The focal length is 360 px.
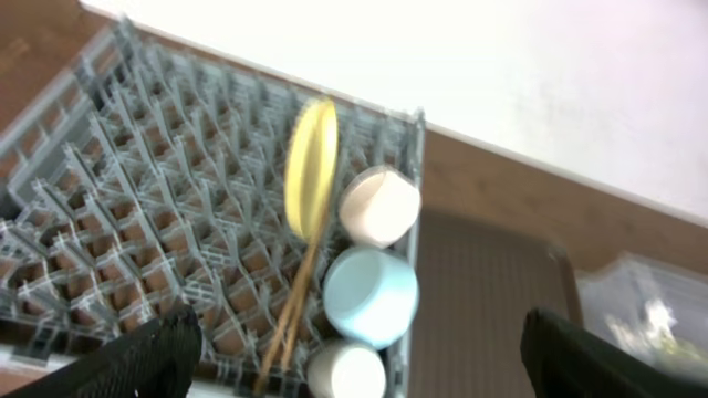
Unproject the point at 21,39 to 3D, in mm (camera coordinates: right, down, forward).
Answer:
(-552, -264, 587)

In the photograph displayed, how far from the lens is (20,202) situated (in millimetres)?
425

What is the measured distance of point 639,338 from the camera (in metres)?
0.56

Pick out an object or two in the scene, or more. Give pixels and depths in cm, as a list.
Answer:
- cup (345, 370): 35.6 cm

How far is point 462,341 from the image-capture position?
50.8 centimetres

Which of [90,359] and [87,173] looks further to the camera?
[87,173]

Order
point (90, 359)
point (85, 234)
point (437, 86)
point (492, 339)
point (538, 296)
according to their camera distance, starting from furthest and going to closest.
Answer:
point (437, 86) → point (538, 296) → point (492, 339) → point (85, 234) → point (90, 359)

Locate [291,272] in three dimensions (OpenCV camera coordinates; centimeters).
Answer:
(-8.9, 10.0, 49.0)

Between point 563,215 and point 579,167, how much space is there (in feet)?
0.37

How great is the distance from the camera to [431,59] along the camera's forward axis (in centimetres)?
60.5

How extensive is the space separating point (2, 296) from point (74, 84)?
271mm

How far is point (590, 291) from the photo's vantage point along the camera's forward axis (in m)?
0.61

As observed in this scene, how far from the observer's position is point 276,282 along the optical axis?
478 millimetres

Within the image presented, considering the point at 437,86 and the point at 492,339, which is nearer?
the point at 492,339

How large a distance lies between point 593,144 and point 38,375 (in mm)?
871

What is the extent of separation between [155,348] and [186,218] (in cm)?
45.5

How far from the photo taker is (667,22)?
495mm

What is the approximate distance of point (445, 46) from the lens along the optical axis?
58.4 cm
